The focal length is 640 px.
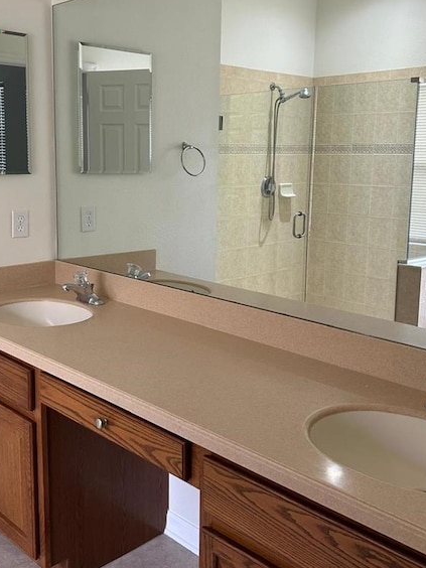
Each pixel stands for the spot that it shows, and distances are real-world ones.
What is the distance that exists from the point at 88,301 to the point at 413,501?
1.52 metres

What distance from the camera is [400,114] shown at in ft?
5.13

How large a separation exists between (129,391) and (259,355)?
447 millimetres

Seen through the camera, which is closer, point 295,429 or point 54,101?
point 295,429

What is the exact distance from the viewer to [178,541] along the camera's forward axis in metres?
2.36

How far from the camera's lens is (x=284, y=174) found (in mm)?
1825

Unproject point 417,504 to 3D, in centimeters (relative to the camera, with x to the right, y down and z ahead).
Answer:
(33, 36, 108)

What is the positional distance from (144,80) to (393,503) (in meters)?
1.72

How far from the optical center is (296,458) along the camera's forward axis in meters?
1.21

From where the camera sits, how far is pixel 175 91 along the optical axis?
219 centimetres

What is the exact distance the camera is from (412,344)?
161 cm

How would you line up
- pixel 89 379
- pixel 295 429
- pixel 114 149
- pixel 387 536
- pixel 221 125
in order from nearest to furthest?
pixel 387 536 < pixel 295 429 < pixel 89 379 < pixel 221 125 < pixel 114 149

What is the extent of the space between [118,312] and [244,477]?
108cm

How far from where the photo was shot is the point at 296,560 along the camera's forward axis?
48.1 inches

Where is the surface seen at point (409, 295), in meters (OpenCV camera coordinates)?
(0.49, 0.03, 1.63)

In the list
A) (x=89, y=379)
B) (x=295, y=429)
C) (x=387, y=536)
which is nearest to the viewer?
(x=387, y=536)

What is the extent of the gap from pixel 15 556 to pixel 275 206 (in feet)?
4.91

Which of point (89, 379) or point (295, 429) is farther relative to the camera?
point (89, 379)

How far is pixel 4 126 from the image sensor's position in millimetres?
2359

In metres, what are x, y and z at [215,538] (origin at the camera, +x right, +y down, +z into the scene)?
(0.00, 0.52, 1.36)

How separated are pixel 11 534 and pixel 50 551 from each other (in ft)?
0.56

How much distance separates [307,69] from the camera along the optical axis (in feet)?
5.61

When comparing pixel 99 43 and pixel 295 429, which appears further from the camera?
pixel 99 43
